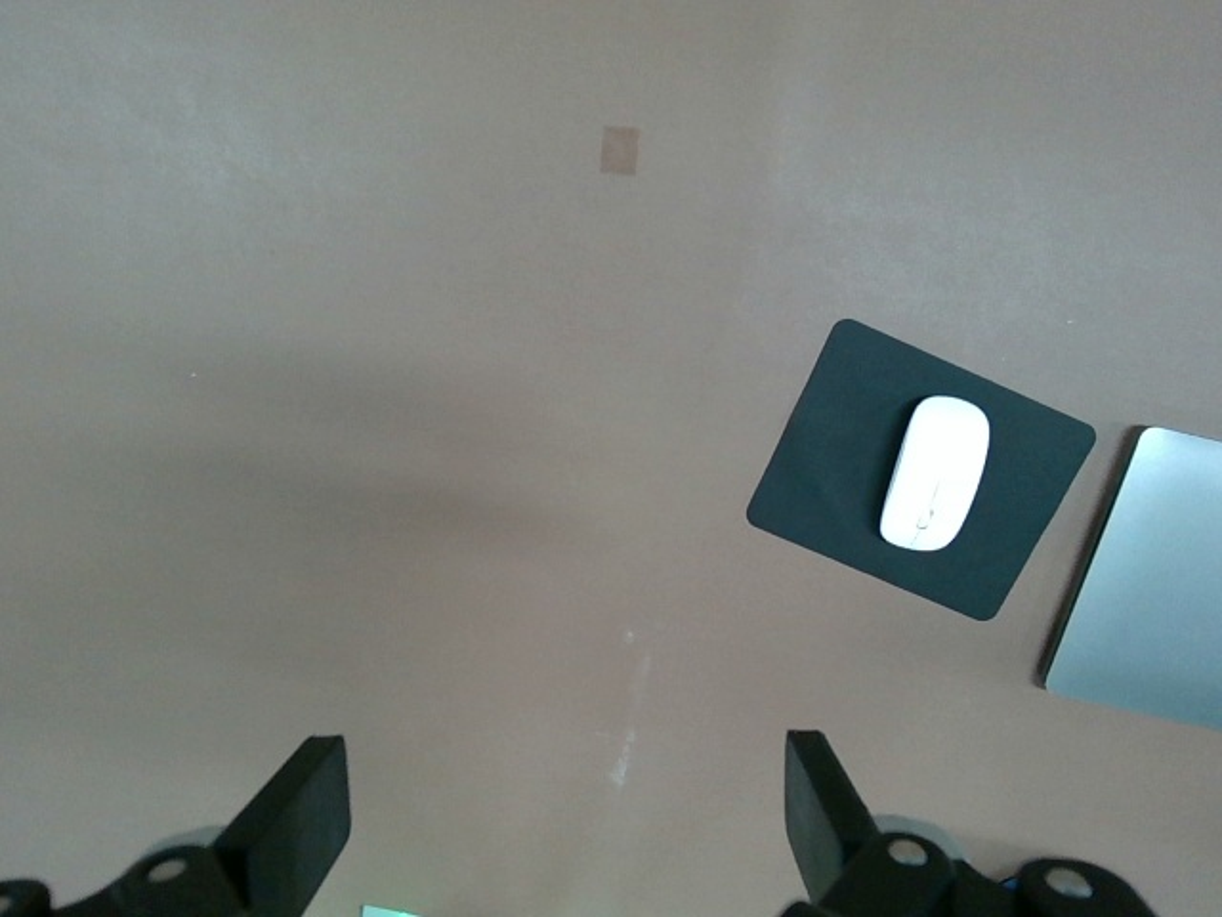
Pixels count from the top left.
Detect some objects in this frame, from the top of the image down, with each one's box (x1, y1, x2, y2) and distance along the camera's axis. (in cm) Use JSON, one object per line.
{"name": "dark mouse pad", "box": [747, 319, 1094, 621], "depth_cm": 54.1}
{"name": "white computer mouse", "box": [880, 395, 989, 552], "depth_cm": 50.6}
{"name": "silver laptop", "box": [1044, 428, 1222, 730], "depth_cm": 54.8}

